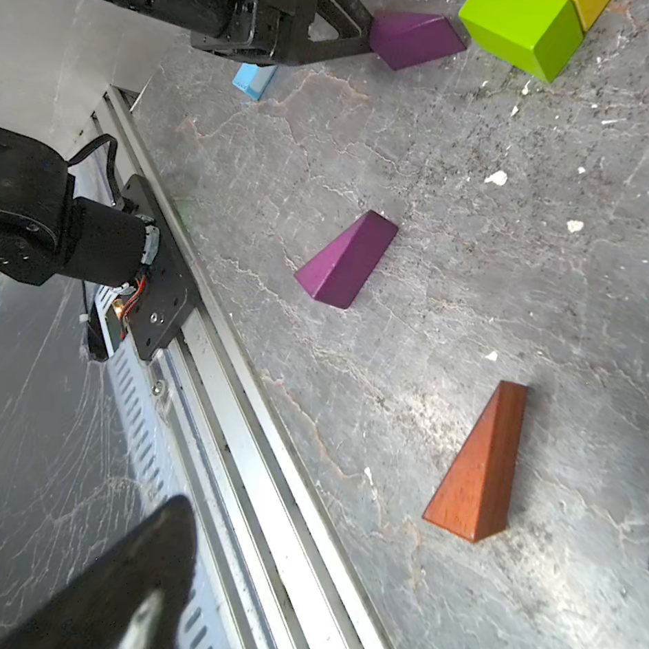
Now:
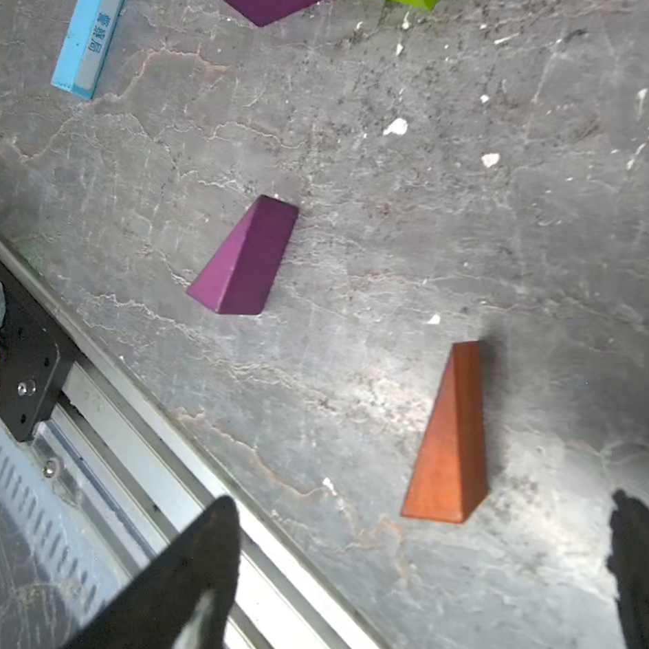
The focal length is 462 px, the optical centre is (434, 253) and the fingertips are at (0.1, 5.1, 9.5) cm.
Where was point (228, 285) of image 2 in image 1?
[327, 278]
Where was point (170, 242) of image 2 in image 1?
[290, 230]
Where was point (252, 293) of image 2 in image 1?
[344, 289]
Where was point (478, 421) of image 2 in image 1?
[510, 459]
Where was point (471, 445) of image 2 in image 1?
[497, 477]
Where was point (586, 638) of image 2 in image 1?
out of view
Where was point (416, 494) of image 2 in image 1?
[439, 503]
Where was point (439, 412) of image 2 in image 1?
[475, 438]
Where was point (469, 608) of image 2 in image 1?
[464, 629]
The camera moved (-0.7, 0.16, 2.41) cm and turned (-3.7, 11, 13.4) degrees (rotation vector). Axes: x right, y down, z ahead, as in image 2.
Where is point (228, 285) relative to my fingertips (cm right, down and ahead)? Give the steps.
In image 1: (327, 278)
Lens distortion: small
Without the rotation = (327, 278) rotated by (3.7, -11, -13.4) degrees = (235, 285)
Disparity in x = 235 - 228 = 7 px, too small to triangulate
Depth by eye ≈ 22.1 cm
Right of the camera = (x - centre x) · depth / focal length = (228 - 434) · 22.1 / 462 = -9.9 cm
Down from the camera = (y - centre y) · depth / focal length = (285 - 253) · 22.1 / 462 = 1.5 cm
Offset = (right, down, depth) - fingertips = (-9.9, 1.5, 22.1) - (0.1, 5.1, 9.5) = (-10.0, -3.6, 12.6) cm
Would the fingertips close on that exact spot? no
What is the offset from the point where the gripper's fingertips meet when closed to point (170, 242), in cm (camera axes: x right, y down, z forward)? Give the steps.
In image 1: (290, 230)
Lens distortion: small
Without the rotation = (290, 230) rotated by (3.7, -11, -13.4) degrees = (180, 245)
Disparity in x = 180 - 170 = 10 px
Pixels from centre = 180 - 434 = -254 px
Depth = (focal length · move right - pixels from centre · move ahead) / disparity = (462 · (-0.7) - (-254) · 2.41) / 10 = (-323.4 - (-612.14)) / 10 = 288.74 / 10 = 28.9 cm
Right of the camera = (x - centre x) · depth / focal length = (170 - 434) · 28.9 / 462 = -16.5 cm
Down from the camera = (y - centre y) · depth / focal length = (242 - 253) · 28.9 / 462 = -0.7 cm
Offset = (right, down, depth) - fingertips = (-16.5, -0.7, 28.9) - (0.1, 5.1, 9.5) = (-16.6, -5.8, 19.4) cm
Would the fingertips close on that exact spot? no
